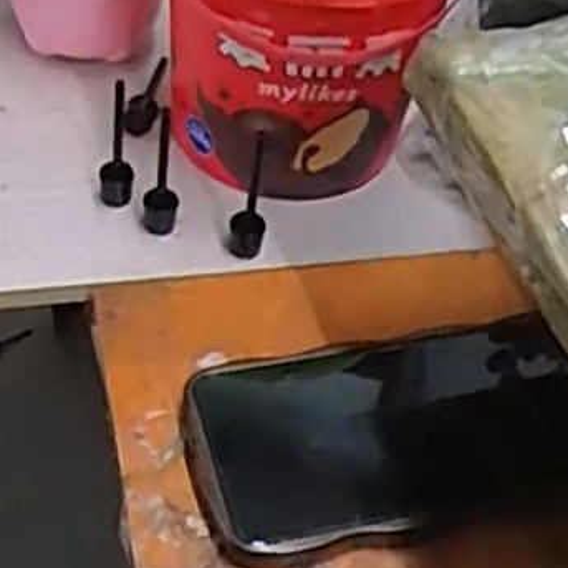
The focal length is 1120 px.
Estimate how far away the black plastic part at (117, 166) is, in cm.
47.0
